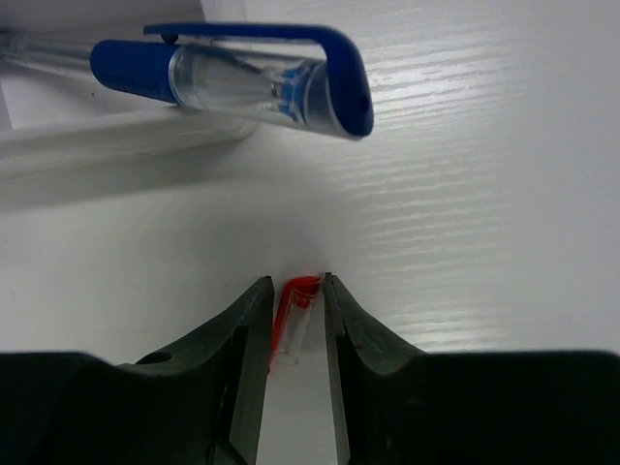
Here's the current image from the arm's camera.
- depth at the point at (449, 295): 15.2 cm.
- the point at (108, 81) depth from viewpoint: 8.4 cm.
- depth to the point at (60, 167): 14.1 cm.
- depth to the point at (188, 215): 14.7 cm.
